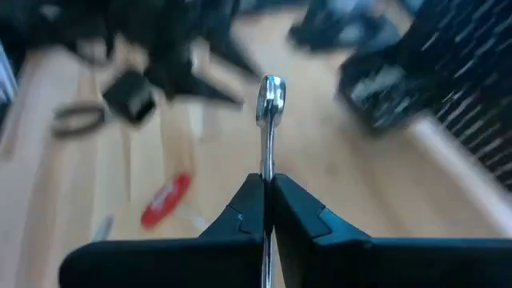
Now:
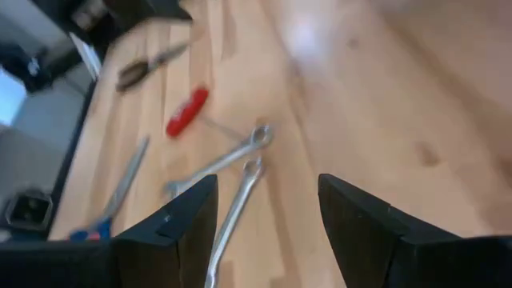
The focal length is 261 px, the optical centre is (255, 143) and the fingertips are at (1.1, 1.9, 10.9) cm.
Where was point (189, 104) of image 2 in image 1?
[172, 193]
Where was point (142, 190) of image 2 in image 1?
out of view
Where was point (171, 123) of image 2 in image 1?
[148, 211]
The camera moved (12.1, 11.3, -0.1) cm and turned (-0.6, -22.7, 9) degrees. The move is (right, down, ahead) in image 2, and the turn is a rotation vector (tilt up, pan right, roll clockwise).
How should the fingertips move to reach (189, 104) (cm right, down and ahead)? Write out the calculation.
In image 1: (172, 193)
Lens distortion: small
Without the rotation = (172, 193) rotated by (0.6, 22.7, -9) degrees = (286, 192)
Shift in x = 286 − 189 = 97 px
Pixels from centre = 286 − 255 = 31 px
Depth = (focal length × move right − pixels from centre × move ahead) / shift = (261 × 12.1 − 31 × (-0.1)) / 97 = (3158.1 − (-3.1)) / 97 = 3161.2 / 97 = 32.6 cm
Right of the camera = (x − centre x) × depth / focal length = (189 − 255) × 32.6 / 261 = -8.2 cm
Down from the camera = (y − centre y) × depth / focal length = (104 − 143) × 32.6 / 261 = -4.9 cm
From the fingertips = (right, down, depth) − fingertips = (-8.2, -4.9, 32.6) − (1.1, 1.9, 10.9) = (-9.3, -6.8, 21.7) cm
If I closed now, would that point be between the fingertips? no
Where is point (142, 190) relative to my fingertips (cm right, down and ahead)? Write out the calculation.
In image 1: out of view, so can't triangulate
Depth by eye ≈ 30.9 cm
Right of the camera = (x − centre x) × depth / focal length = (142 − 255) × 30.9 / 261 = -13.4 cm
Down from the camera = (y − centre y) × depth / focal length = (190 − 143) × 30.9 / 261 = 5.6 cm
From the fingertips = (right, down, depth) − fingertips = (-13.4, 5.6, 30.9) − (1.1, 1.9, 10.9) = (-14.5, 3.7, 20.0) cm
If I closed now, would that point be between the fingertips? no
